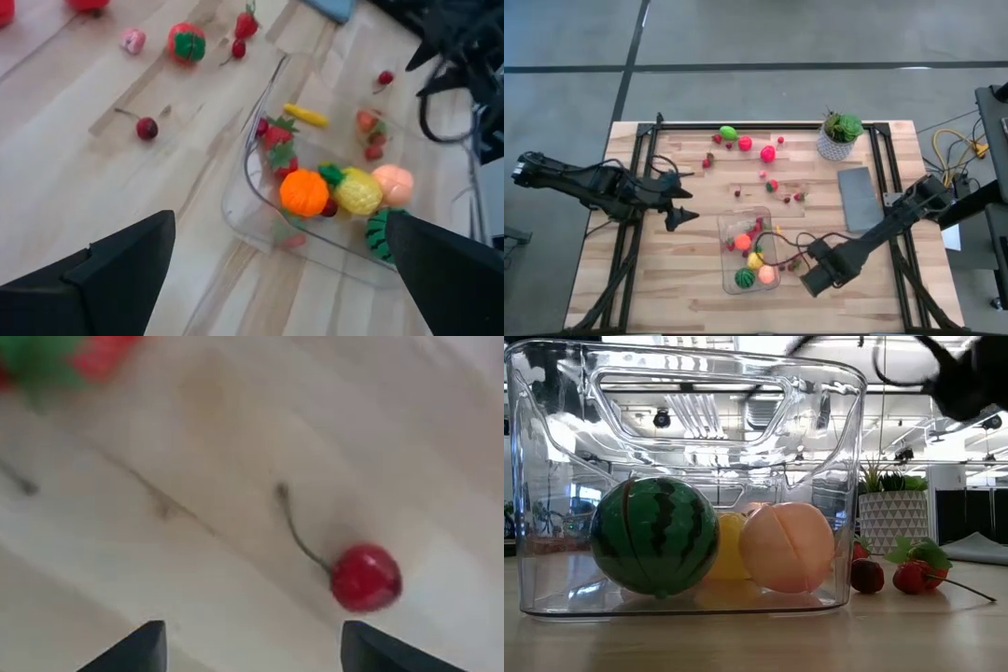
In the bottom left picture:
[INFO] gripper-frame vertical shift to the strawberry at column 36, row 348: up by 7 cm
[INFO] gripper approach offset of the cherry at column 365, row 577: 3 cm
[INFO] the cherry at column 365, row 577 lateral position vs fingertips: right by 4 cm
